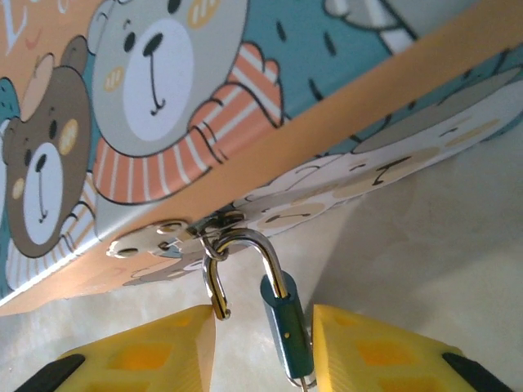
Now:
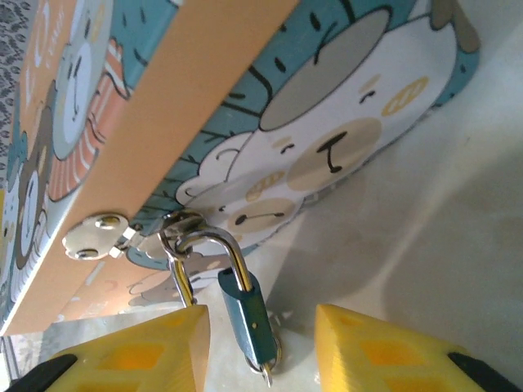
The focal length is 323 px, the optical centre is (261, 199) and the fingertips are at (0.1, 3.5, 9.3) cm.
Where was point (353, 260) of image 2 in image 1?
[397, 260]
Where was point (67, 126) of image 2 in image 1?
[136, 116]
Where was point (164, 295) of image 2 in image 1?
[160, 276]
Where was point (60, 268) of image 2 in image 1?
[91, 263]
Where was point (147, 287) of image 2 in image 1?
[149, 272]
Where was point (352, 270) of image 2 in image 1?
[395, 270]
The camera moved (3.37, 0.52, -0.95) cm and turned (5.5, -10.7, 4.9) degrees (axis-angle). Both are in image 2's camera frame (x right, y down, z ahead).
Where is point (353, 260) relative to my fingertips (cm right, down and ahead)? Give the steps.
Same point in image 1: (397, 260)
Lens distortion: small
Without the rotation = (397, 260) rotated by (-5.5, 10.7, -4.9) degrees = (486, 285)
Disparity in x = 486 - 353 = 133 px
Pixels from centre = 486 - 261 = 225 px
Depth = (focal length * move right - pixels from centre * move ahead) / disparity = (323 * 3.37 - 225 * (-0.95)) / 133 = (1088.51 - (-213.75)) / 133 = 1302.26 / 133 = 9.8 cm
Right of the camera = (x - centre x) * depth / focal length = (353 - 261) * 9.8 / 323 = 2.8 cm
Down from the camera = (y - centre y) * depth / focal length = (260 - 199) * 9.8 / 323 = 1.9 cm
From the fingertips = (right, down, depth) - fingertips = (2.8, 1.9, 9.8) - (0.1, 3.5, 9.3) = (2.7, -1.6, 0.5) cm
Between the fingers? maybe
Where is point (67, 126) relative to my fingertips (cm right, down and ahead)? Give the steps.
Same point in image 1: (136, 116)
Lens distortion: small
Without the rotation = (136, 116) rotated by (-5.5, 10.7, -4.9) degrees = (198, 160)
Disparity in x = 198 - 67 = 131 px
Pixels from centre = 198 - 261 = -63 px
Depth = (focal length * move right - pixels from centre * move ahead) / disparity = (323 * 3.37 - (-63) * (-0.95)) / 131 = (1088.51 - 59.85) / 131 = 1028.66 / 131 = 7.9 cm
Right of the camera = (x - centre x) * depth / focal length = (67 - 261) * 7.9 / 323 = -4.7 cm
Down from the camera = (y - centre y) * depth / focal length = (126 - 199) * 7.9 / 323 = -1.8 cm
From the fingertips = (right, down, depth) - fingertips = (-4.7, -1.8, 7.9) - (0.1, 3.5, 9.3) = (-4.8, -5.3, -1.4) cm
Between the fingers? no
